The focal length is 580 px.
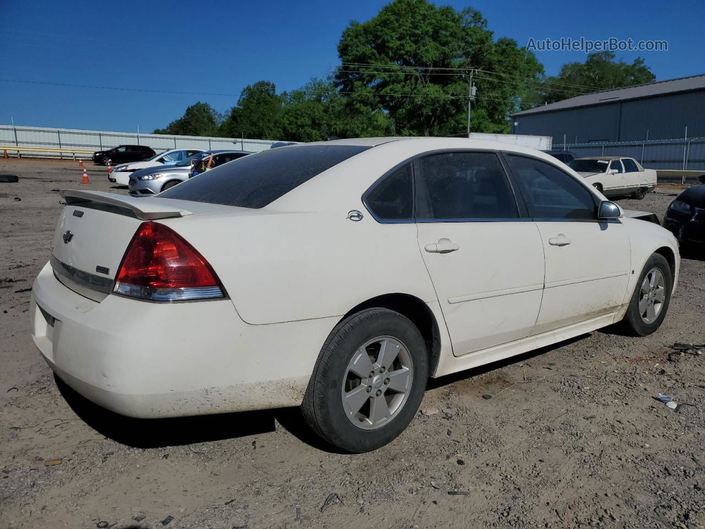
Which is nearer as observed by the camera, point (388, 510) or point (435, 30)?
point (388, 510)

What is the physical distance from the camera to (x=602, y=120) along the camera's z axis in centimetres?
4647

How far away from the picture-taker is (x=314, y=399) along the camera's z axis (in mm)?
2695

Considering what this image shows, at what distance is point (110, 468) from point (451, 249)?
2023 millimetres

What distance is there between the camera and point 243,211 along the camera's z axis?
2695 millimetres

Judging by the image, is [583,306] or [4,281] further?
[4,281]

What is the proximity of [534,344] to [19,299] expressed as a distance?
4.82m

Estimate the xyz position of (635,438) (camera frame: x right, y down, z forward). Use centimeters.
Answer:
(153, 94, 313)

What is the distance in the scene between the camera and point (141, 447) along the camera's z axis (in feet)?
9.84

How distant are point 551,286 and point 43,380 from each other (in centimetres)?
333

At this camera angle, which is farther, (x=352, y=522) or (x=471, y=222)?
(x=471, y=222)

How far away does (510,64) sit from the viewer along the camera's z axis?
58531 millimetres

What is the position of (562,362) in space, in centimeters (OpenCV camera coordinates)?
(156, 73, 432)

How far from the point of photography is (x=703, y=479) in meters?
2.73

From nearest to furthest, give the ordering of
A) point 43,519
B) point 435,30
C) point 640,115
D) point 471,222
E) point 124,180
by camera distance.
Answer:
point 43,519 < point 471,222 < point 124,180 < point 640,115 < point 435,30

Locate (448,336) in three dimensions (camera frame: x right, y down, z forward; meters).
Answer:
(0.53, 0.40, 3.19)

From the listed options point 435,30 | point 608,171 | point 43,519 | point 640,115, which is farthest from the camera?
point 435,30

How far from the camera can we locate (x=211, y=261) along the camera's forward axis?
2.40 m

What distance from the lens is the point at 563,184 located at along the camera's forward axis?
4.09 meters

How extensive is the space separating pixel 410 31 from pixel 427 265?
5242cm

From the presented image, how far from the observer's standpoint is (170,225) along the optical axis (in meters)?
2.41

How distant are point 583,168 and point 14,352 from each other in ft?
62.0

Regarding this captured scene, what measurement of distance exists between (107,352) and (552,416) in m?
2.46
